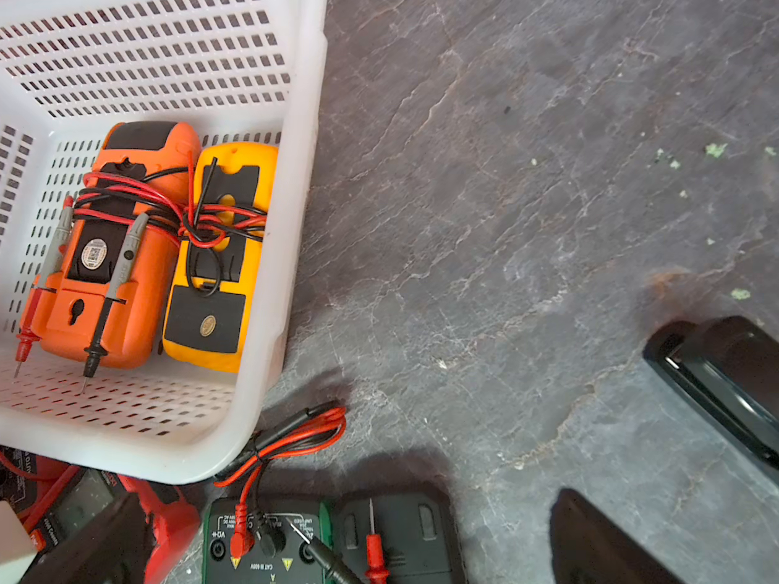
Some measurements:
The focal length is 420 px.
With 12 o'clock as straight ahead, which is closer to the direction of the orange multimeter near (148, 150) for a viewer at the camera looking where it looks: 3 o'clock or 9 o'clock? 9 o'clock
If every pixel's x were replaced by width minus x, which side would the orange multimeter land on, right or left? right
